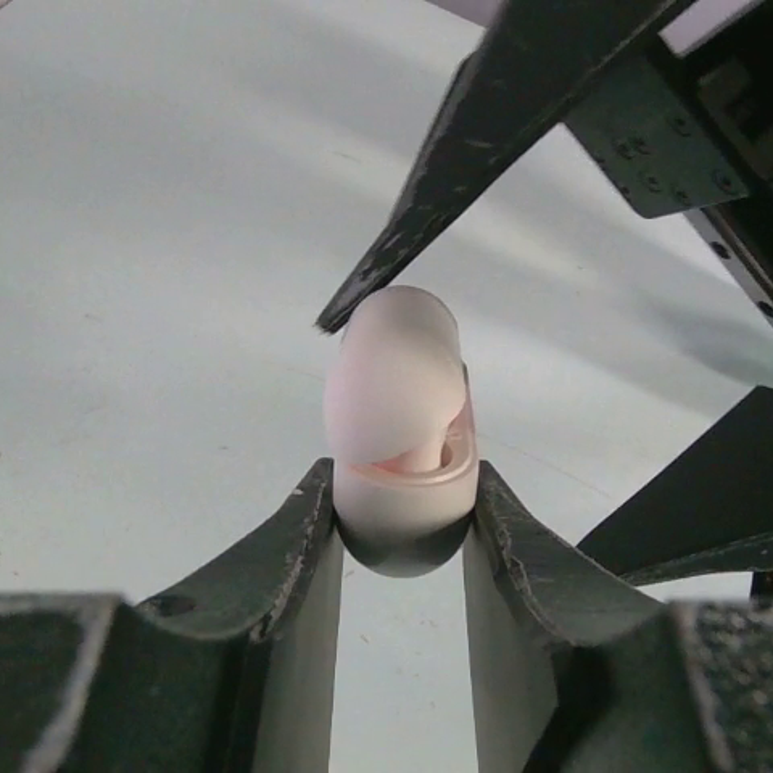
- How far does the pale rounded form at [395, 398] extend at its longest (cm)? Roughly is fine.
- 5 cm, roughly.
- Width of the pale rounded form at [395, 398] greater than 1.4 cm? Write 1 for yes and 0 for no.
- 1
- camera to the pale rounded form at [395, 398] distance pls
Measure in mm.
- Its depth is about 109 mm.
